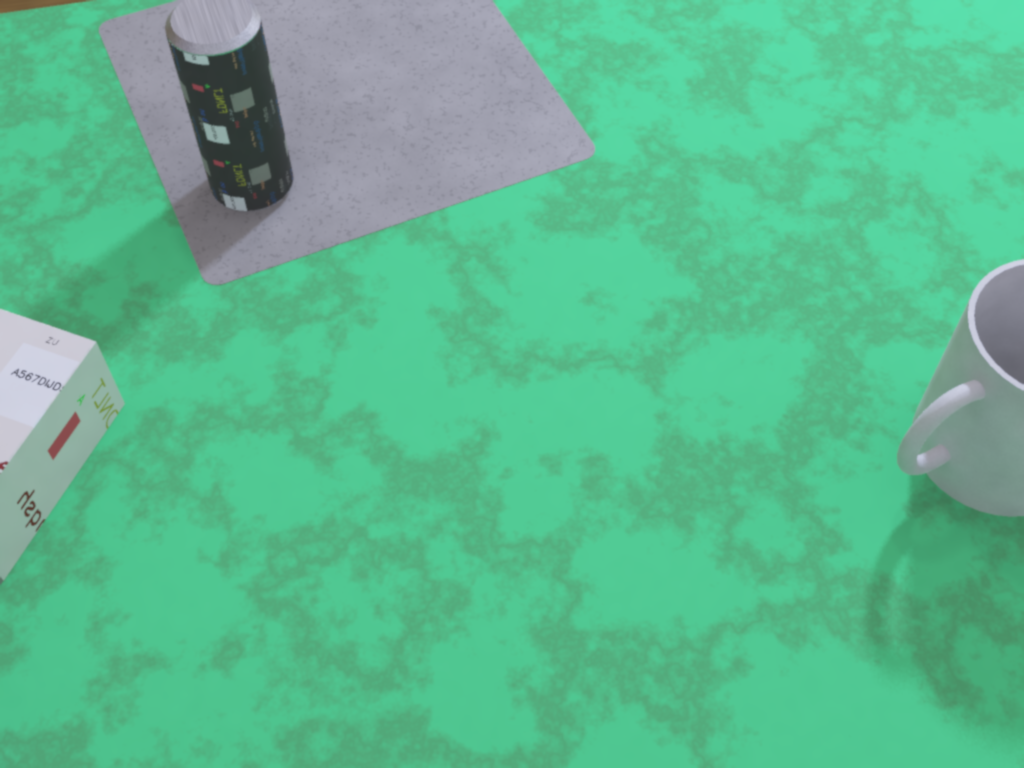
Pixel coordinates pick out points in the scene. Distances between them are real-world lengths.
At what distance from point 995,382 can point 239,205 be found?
17.94 inches

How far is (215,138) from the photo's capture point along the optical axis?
2.413ft

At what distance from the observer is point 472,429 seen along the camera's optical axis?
2.293 ft

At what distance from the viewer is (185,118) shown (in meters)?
0.839

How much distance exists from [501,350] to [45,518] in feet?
0.876

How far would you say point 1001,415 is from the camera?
1.989 ft

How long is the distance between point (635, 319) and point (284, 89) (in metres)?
0.303

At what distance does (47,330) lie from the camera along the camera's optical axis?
663mm

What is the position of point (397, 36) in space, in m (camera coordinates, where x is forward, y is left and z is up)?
(0.886, 0.081, 0.247)

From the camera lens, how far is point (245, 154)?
29.38 inches

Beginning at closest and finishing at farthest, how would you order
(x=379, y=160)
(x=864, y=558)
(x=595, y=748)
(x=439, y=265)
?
(x=595, y=748) < (x=864, y=558) < (x=439, y=265) < (x=379, y=160)

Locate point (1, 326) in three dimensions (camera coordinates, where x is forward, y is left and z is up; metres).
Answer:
(0.665, 0.272, 0.031)

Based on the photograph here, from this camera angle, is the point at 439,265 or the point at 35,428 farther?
the point at 439,265

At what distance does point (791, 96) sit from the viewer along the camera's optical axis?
85.1 cm

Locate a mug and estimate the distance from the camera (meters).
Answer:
[983,399], 0.610 meters

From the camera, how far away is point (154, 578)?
647mm

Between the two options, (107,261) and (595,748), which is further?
(107,261)

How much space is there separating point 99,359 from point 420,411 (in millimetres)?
175
